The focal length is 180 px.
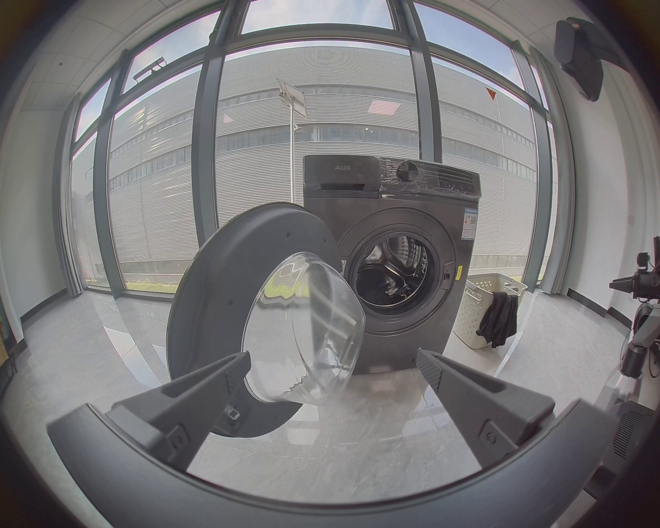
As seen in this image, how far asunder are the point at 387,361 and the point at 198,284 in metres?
0.743

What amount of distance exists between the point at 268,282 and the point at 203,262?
9.2 centimetres

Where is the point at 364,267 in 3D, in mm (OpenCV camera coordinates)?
(169, 16, 850)

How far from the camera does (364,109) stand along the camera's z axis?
89.9cm

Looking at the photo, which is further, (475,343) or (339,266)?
(475,343)

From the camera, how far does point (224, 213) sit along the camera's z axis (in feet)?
3.623

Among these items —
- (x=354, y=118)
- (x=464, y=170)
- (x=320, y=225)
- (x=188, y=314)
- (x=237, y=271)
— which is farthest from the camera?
(x=354, y=118)

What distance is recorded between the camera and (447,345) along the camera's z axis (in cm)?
82.1

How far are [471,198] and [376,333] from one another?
0.575 metres

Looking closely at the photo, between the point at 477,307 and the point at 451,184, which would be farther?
the point at 477,307

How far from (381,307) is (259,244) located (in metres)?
0.569

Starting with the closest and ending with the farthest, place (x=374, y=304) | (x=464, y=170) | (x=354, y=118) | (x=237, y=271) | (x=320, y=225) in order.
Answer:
(x=237, y=271)
(x=320, y=225)
(x=464, y=170)
(x=374, y=304)
(x=354, y=118)

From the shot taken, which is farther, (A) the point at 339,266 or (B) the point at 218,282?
(A) the point at 339,266

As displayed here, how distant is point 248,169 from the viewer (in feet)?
3.359

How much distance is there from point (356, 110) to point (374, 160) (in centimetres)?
81.8

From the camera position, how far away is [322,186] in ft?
1.518

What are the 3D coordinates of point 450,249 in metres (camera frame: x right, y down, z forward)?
(0.408, -0.053, 0.534)

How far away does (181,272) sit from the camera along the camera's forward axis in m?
1.207

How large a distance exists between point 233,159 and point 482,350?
75.10 inches

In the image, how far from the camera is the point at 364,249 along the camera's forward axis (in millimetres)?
527

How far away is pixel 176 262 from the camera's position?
1171mm

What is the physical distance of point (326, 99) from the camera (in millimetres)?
878

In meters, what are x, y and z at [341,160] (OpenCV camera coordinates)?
(0.033, -0.285, 0.446)
